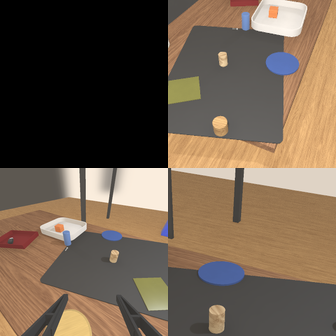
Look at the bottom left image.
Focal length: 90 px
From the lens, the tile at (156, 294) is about 23.0cm away.
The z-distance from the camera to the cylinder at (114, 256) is 30.4cm.
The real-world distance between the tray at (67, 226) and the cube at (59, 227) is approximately 8.6cm.
